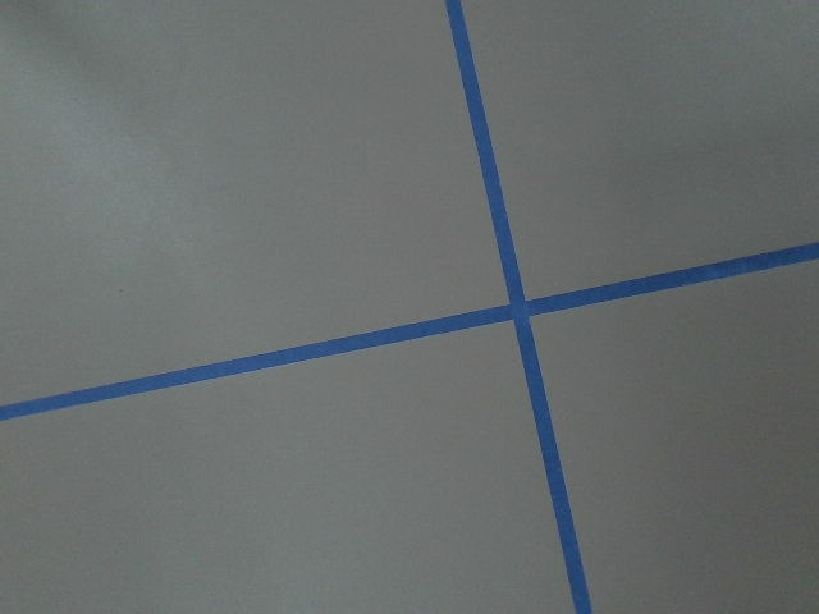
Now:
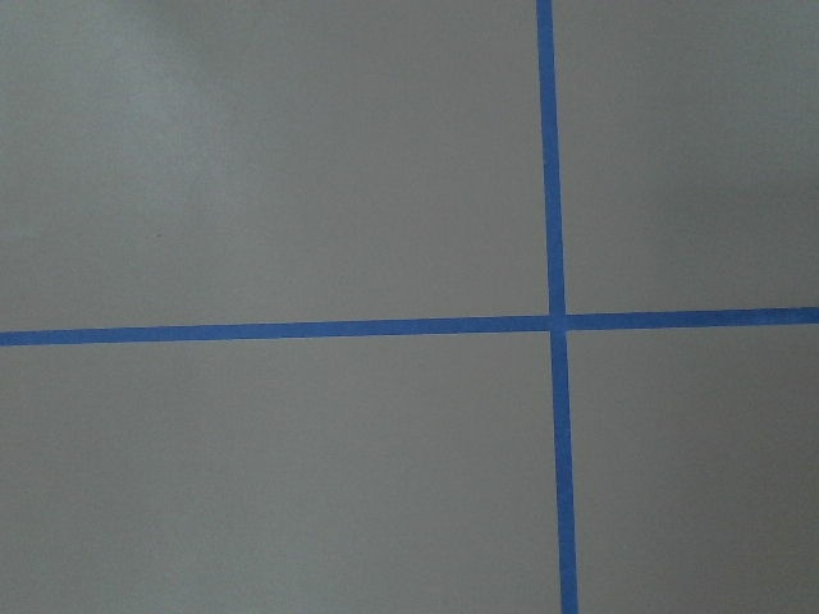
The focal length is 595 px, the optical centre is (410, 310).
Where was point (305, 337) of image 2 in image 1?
[278, 365]
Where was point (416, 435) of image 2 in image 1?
[401, 443]
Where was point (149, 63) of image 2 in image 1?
[83, 124]
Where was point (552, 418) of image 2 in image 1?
[529, 404]
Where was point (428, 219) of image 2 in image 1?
[378, 231]
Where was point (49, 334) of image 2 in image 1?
[29, 405]
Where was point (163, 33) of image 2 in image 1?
[92, 93]
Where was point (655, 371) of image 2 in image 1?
[621, 341]
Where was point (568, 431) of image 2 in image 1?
[547, 414]
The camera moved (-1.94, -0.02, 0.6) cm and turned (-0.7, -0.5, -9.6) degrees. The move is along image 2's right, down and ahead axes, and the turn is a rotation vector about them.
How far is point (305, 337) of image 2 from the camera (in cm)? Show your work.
Match in image 1: (278, 365)
Lens distortion: small
With the camera's turn undone = (278, 365) rotated by (0.7, 0.5, 9.6) degrees = (277, 335)
Shift in x = 277 - 305 = -28 px
Pixels from centre = 277 - 410 = -133 px
Depth = (focal length * move right - pixels from centre * move ahead) / shift = (595 * (-1.94) - (-133) * 0.6) / (-28) = (-1154.3 - (-79.8)) / (-28) = -1074.5 / (-28) = 38.4 cm
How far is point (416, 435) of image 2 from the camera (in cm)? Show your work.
Match in image 1: (401, 443)
Lens distortion: small
With the camera's turn undone = (401, 443) rotated by (0.7, 0.5, 9.6) degrees = (385, 432)
Shift in x = 385 - 416 = -31 px
Pixels from centre = 385 - 410 = -25 px
Depth = (focal length * move right - pixels from centre * move ahead) / shift = (595 * (-1.94) - (-25) * 0.6) / (-31) = (-1154.3 - (-15)) / (-31) = -1139.3 / (-31) = 36.8 cm
